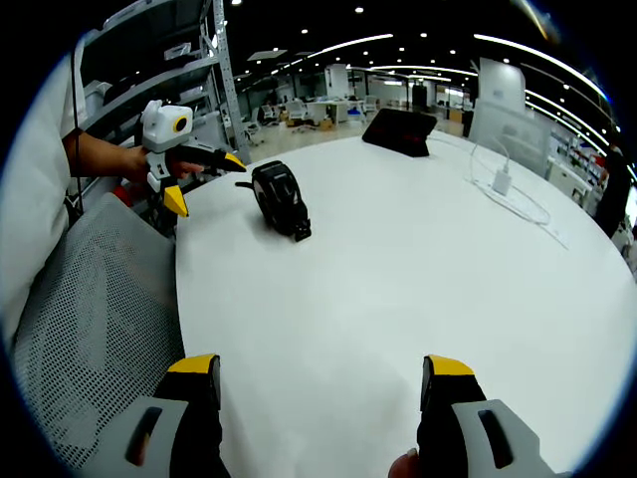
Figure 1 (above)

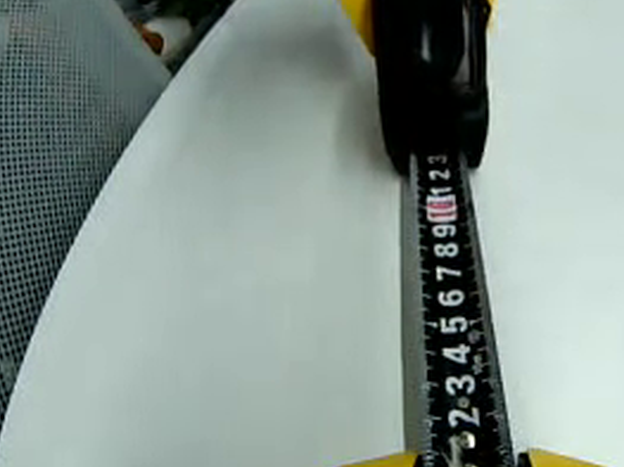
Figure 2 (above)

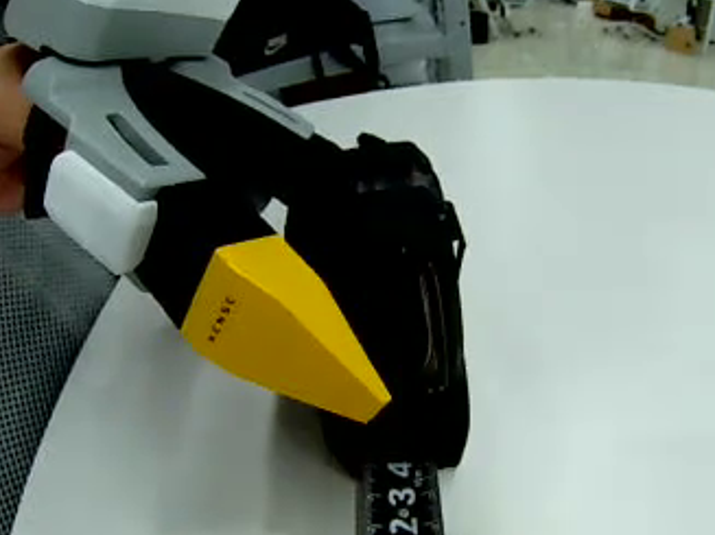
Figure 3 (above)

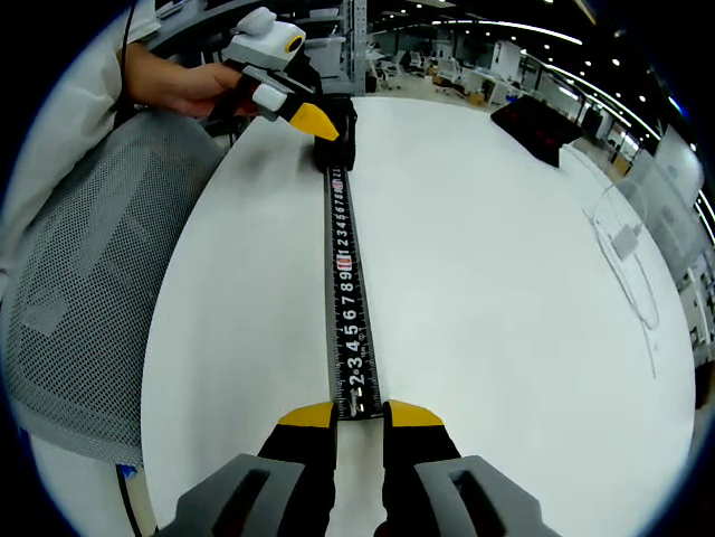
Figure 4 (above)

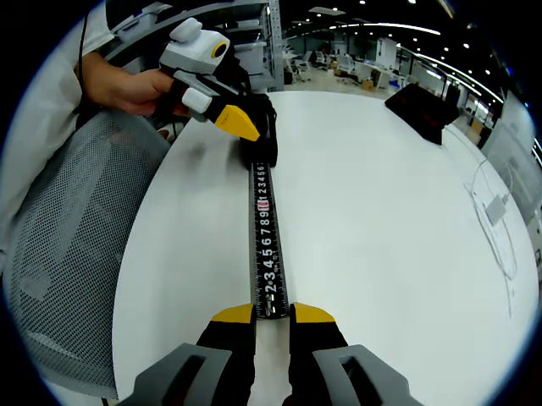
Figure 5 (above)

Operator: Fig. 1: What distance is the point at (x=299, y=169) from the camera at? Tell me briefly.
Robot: 44.0 cm from the camera.
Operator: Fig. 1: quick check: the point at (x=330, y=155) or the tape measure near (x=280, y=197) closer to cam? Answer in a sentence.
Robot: That's the tape measure near (x=280, y=197).
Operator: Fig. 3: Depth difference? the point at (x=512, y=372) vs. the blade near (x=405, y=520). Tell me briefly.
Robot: Estimated 5.3 cm.
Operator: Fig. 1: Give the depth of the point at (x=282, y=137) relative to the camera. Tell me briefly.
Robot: 347.0 cm, roughly.
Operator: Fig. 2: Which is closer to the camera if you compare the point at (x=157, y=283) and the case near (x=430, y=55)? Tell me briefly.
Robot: The case near (x=430, y=55), by the look of it.
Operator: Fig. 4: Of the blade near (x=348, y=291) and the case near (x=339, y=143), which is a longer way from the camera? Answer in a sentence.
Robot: The case is further.
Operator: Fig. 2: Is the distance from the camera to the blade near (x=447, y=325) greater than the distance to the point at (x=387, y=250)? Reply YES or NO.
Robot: NO
